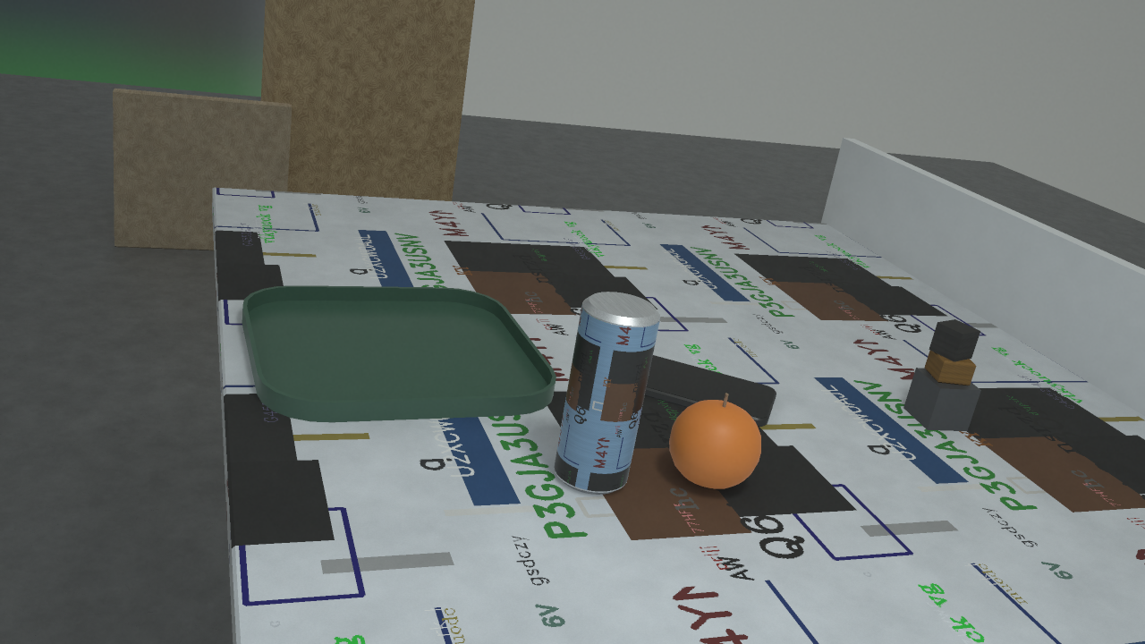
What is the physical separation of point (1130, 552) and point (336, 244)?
790 millimetres

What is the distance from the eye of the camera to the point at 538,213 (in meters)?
1.336

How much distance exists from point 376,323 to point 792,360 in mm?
399

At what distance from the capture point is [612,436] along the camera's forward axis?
69.4 cm

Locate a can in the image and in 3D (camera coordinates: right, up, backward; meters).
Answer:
(606,391), at (0.022, -0.046, -0.681)

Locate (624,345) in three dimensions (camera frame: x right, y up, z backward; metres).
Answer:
(0.034, -0.015, -0.669)

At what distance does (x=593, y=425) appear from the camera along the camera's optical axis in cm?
69.1

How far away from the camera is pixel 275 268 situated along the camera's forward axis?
1.013 meters

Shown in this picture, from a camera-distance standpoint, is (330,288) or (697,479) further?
(330,288)

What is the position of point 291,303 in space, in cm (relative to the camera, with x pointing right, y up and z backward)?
(-25.5, 1.7, -93.2)

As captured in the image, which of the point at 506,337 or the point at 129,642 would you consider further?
the point at 129,642

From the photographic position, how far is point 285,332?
87.4 centimetres

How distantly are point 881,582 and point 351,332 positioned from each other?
48.0 centimetres

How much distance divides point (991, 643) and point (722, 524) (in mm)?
181

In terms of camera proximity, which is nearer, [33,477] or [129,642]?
[129,642]

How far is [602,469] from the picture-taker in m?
0.703

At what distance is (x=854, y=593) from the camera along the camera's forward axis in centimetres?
65.4

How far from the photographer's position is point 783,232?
1.440 meters

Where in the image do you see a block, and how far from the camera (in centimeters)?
(940, 402), 89.3 centimeters
